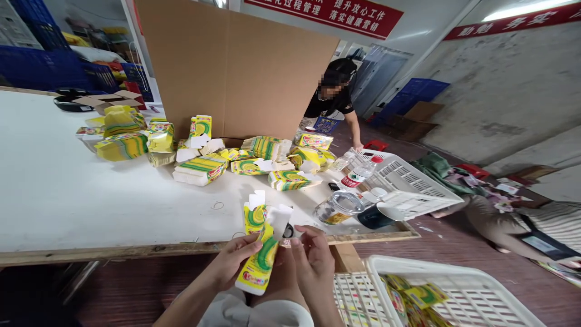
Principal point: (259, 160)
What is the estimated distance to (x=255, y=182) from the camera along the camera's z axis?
577 mm

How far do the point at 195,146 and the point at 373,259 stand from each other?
0.75 metres

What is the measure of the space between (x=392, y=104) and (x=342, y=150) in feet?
10.55

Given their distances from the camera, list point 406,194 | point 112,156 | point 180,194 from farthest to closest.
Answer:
1. point 406,194
2. point 112,156
3. point 180,194

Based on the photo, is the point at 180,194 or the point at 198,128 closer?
the point at 180,194

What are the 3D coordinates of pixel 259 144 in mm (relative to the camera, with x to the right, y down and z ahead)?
(-1, -86, 556)

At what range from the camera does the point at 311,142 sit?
2.604ft

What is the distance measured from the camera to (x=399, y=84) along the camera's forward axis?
14.215 ft

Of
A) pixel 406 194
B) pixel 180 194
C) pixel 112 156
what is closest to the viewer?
pixel 180 194

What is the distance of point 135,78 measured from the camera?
2.34 metres

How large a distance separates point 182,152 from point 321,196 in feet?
1.98

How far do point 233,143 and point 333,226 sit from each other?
2.016 ft

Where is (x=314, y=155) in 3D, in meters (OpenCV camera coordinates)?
(0.250, -0.032, 0.642)

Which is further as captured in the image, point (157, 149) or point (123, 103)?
point (123, 103)

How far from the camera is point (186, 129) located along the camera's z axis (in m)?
0.64

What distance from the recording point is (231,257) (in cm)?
23.2

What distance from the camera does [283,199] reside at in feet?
1.74

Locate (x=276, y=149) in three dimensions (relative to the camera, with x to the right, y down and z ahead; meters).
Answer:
(0.064, -0.056, 0.532)

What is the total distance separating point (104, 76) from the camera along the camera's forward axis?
235.7 centimetres

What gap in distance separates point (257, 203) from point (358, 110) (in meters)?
6.50

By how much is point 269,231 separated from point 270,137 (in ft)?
1.54

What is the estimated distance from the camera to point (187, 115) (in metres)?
0.62

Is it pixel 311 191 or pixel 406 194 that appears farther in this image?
pixel 406 194
